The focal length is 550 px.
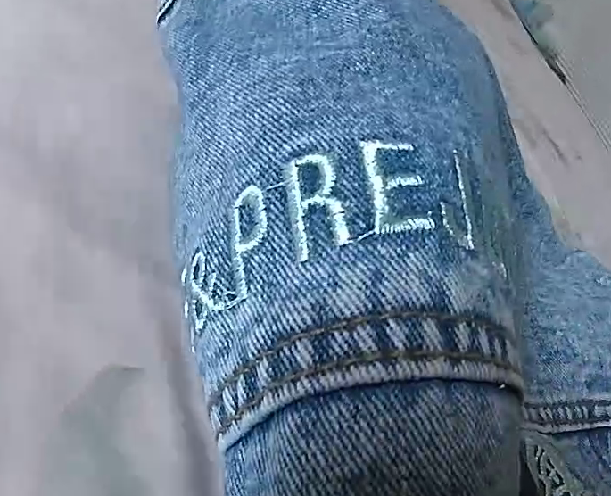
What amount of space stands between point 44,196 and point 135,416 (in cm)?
9.2

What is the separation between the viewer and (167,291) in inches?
8.11

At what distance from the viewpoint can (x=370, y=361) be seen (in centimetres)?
8.1

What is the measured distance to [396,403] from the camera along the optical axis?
78 millimetres

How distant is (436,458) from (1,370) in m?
0.141

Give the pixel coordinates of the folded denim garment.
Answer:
(346, 219)

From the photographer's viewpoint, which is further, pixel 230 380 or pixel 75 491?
pixel 75 491

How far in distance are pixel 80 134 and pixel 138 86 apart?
0.162 ft

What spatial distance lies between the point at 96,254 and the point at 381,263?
0.143m

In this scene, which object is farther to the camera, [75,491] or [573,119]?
[573,119]

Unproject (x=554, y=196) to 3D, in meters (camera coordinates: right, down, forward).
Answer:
(0.254, -0.058, 0.526)

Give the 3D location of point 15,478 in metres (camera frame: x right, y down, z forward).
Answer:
(-0.089, 0.064, 0.137)

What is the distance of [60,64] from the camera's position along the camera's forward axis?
239 mm

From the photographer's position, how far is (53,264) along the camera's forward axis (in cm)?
18.5

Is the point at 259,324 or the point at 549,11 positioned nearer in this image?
the point at 259,324

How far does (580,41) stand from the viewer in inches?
65.00

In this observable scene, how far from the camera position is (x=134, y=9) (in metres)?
0.294

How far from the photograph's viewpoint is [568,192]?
1.862ft
